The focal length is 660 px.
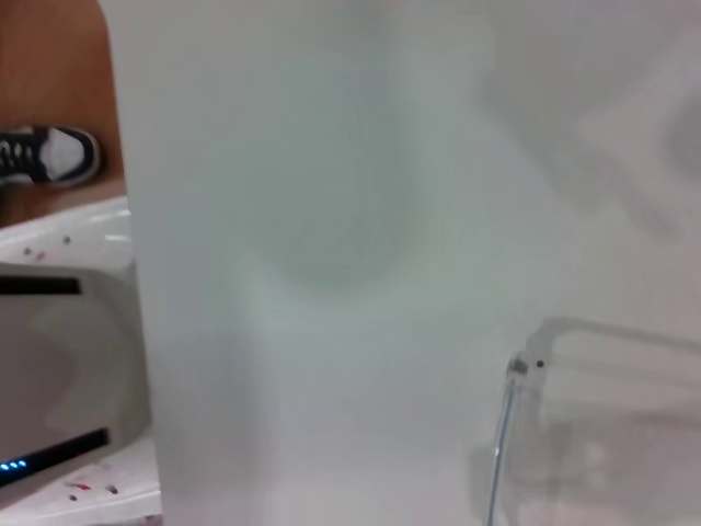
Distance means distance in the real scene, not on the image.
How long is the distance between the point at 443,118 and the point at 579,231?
0.234 ft

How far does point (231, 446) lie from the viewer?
28.3 cm

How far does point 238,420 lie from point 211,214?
0.292 feet

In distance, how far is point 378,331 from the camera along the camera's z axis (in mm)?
274

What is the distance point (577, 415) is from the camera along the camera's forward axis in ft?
0.86

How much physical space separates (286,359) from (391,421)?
51mm

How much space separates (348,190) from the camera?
27.8 centimetres

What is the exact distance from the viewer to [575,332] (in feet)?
0.86

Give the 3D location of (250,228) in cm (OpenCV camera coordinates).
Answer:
(-4.6, -1.6, 28.5)

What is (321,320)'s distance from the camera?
0.28 meters

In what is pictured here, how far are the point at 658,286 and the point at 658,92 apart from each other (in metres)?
0.07

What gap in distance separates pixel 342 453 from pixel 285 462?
0.081 ft

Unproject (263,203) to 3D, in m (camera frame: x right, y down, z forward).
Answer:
(-0.040, -0.026, 0.284)

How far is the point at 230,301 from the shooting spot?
0.28 metres

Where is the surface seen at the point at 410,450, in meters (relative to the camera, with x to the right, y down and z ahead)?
(0.021, 0.076, 0.271)

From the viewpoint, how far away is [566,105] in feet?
0.87

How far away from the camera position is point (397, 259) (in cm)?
27.4
